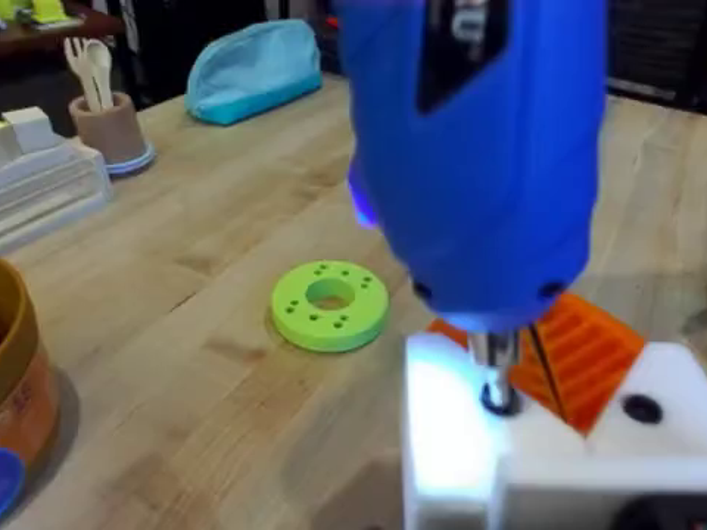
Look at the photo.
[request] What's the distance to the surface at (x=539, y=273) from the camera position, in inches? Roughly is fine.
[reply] 4 in
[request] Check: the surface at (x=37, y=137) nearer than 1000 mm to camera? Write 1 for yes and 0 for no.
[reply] 1
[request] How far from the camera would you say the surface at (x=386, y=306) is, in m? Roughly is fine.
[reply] 0.40 m
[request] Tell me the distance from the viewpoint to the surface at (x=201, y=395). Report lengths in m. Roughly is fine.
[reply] 0.35 m
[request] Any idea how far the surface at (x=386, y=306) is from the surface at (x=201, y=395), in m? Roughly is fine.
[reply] 0.14 m
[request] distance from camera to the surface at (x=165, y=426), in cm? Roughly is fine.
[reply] 33 cm
